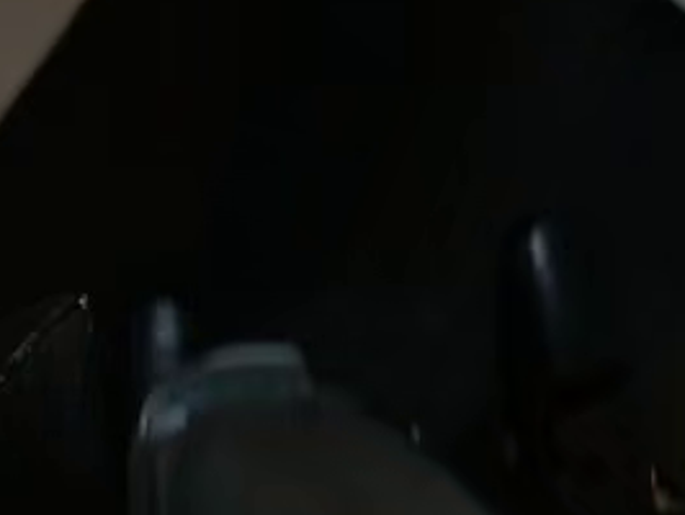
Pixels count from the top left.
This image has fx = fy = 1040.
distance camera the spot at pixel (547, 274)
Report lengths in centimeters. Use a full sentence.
Measured from the camera, the spot at pixel (547, 274) is 68.1 cm away.

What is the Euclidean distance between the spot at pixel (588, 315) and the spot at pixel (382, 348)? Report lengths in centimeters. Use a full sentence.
Measured point to point, the spot at pixel (588, 315) and the spot at pixel (382, 348) are 14.3 cm apart.

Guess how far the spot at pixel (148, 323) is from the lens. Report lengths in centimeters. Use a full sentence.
Measured from the camera, the spot at pixel (148, 323) is 63.4 cm away.

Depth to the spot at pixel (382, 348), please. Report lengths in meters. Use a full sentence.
The spot at pixel (382, 348) has a depth from the camera of 0.659 m.

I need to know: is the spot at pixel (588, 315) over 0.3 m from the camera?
yes

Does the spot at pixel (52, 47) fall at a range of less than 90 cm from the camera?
yes

